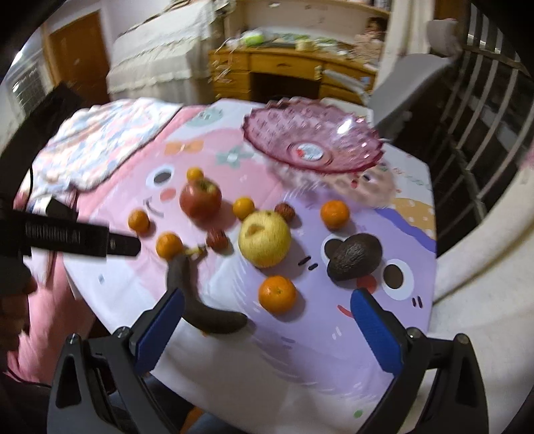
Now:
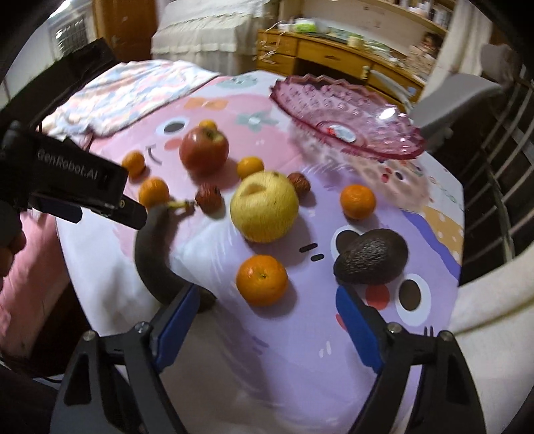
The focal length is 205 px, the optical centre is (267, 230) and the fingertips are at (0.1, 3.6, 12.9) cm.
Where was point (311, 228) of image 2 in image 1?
[302, 244]
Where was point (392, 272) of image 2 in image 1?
[373, 264]
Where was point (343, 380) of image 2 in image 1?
[357, 353]
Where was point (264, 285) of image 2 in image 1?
[281, 298]
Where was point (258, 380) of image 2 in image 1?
[295, 369]
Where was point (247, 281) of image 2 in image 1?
[268, 298]
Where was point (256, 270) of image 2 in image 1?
[272, 289]
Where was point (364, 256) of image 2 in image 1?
[348, 259]
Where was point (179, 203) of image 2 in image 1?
[193, 250]
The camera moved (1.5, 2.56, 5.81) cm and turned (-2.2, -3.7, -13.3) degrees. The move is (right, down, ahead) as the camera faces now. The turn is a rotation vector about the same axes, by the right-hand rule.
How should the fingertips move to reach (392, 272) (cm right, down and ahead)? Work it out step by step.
In image 1: (373, 264)
Lens distortion: too large to triangulate
Estimated depth ≈ 16.2 cm
Right of the camera ≈ 11.6 cm
Down from the camera ≈ 3.9 cm
Offset = (right, down, depth) − fingertips = (11.6, 3.9, 16.2) − (0.1, 3.6, 12.9) = (11.5, 0.3, 3.3) cm
If I closed now, would that point be between the fingertips? no
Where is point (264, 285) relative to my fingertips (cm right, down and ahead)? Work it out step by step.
In image 1: (281, 298)
Lens distortion: small
With the camera's turn undone = (281, 298) rotated by (2.2, 3.7, 13.3) degrees = (279, 293)
Parallax in x = 279 − 264 = 15 px
Pixels from centre = 279 − 267 = 12 px
Depth = (focal length × move right − pixels from centre × move ahead) ÷ parallax = (205 × 1.5 − 12 × 5.81) ÷ 15 = (307.5 − 69.72) ÷ 15 = 237.78 ÷ 15 = 15.9 cm
Right of the camera ≈ -0.3 cm
Down from the camera ≈ 4.4 cm
Offset = (right, down, depth) − fingertips = (-0.3, 4.4, 15.9) − (0.1, 3.6, 12.9) = (-0.4, 0.8, 3.0) cm
If I closed now, would that point be between the fingertips? no
